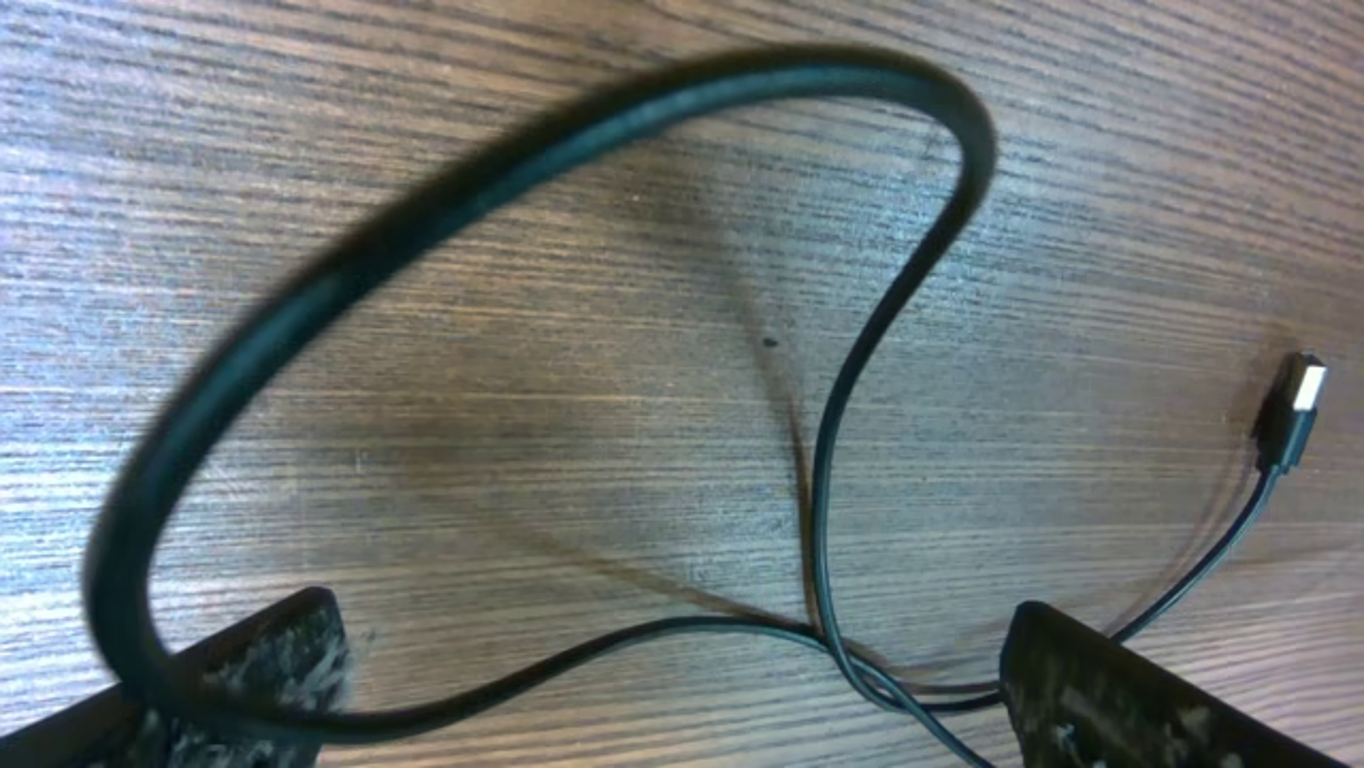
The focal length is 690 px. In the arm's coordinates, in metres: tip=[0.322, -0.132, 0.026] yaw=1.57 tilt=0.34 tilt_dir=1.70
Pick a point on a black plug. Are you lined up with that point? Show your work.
Black plug: pixel (1286, 419)
Going straight down, the gripper lands at: (607, 482)
Error right in the picture ≈ 0.190 m
Error up in the picture ≈ -0.015 m (measured in the arm's xy plane; from this camera angle, the point appears above the landing spot)
Picture right, in the arm's axes = (cos(yaw), sin(yaw)) = (cos(1.57), sin(1.57)) = (0.001, 1.000)
Picture up, in the arm's axes = (-sin(yaw), cos(yaw)) = (-1.000, 0.001)
Move = error right * picture right + error up * picture up = 0.190 * (0.001, 1.000) + (-0.015) * (-1.000, 0.001) = (0.015, 0.190) m
New position = tip + move = (0.322, -0.132) + (0.015, 0.190) = (0.337, 0.058) m
Length of the move = sqrt(0.015^2 + 0.190^2) = 0.191 m
Lined up (within 0.02 m)? 0.191 >= 0.02, so no
